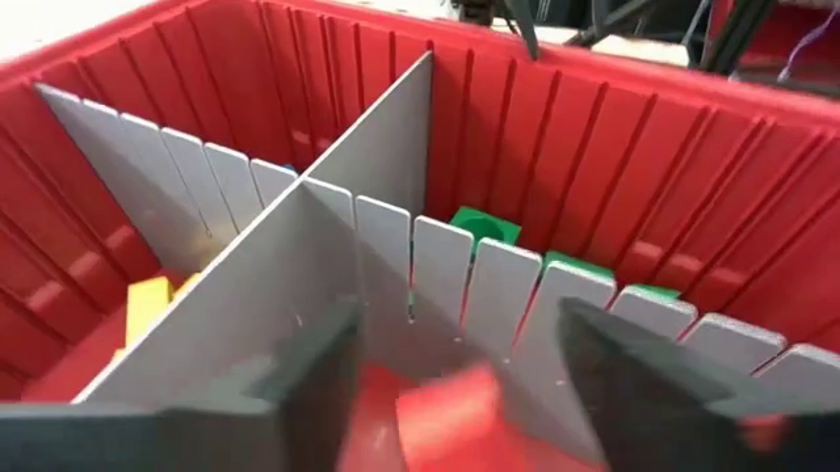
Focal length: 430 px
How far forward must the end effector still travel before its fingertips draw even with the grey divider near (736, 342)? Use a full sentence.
The axial distance from the jaws to the grey divider near (736, 342) is 4.9 cm.
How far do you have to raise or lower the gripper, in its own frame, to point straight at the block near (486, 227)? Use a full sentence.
The gripper's vertical error to the block near (486, 227), expressed in its own frame, is 6.5 cm down.
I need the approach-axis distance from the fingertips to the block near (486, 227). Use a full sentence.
Depth-wise, along the approach, the block near (486, 227) lies in front of the fingers by 26.7 cm.
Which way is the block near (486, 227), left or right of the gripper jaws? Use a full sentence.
The lateral correction needed for the block near (486, 227) is to the right.
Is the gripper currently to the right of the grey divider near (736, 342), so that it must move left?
nope
